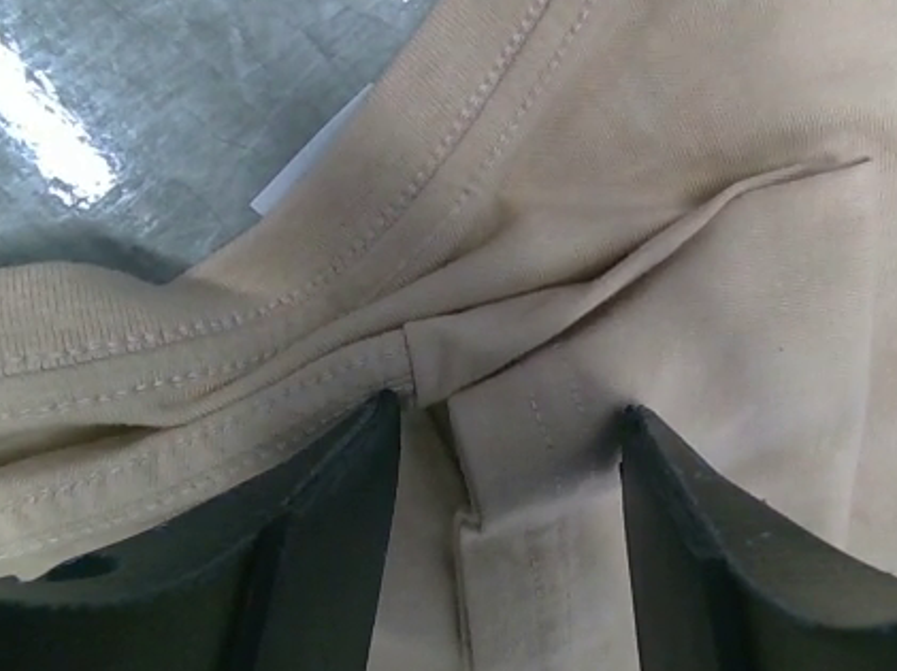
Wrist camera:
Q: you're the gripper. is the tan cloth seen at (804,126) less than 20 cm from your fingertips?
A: Yes.
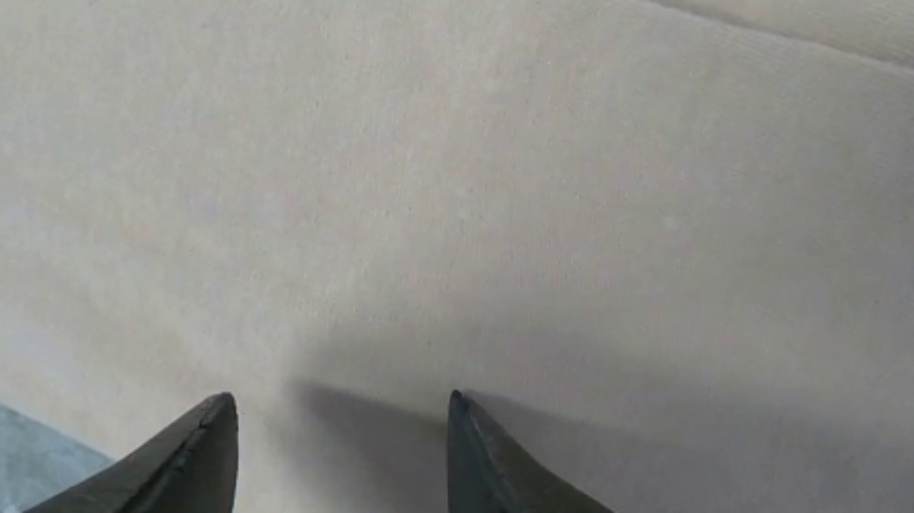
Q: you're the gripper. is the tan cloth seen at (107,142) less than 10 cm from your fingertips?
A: Yes.
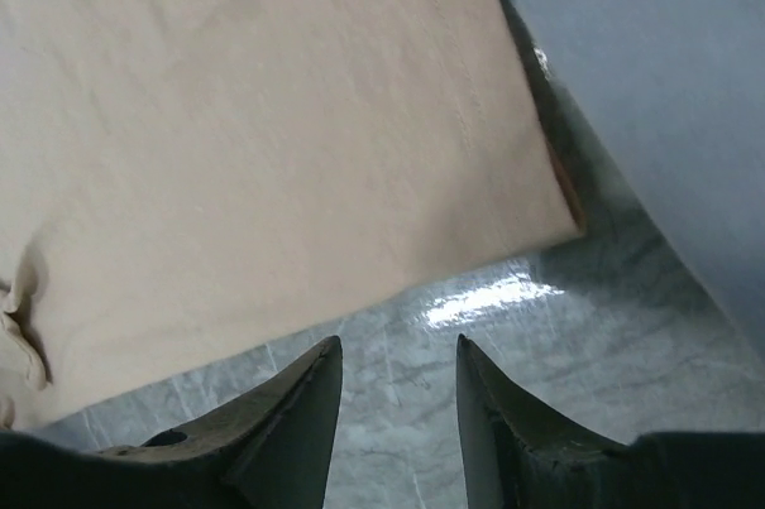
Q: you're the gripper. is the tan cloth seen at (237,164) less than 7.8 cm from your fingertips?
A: No.
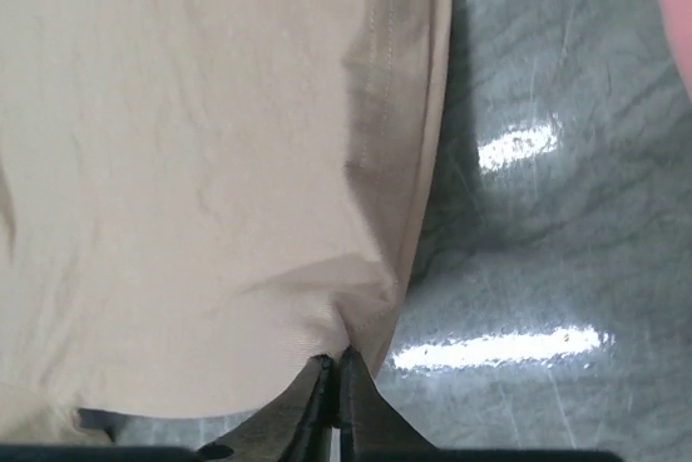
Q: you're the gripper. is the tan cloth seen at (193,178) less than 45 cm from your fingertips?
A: Yes.
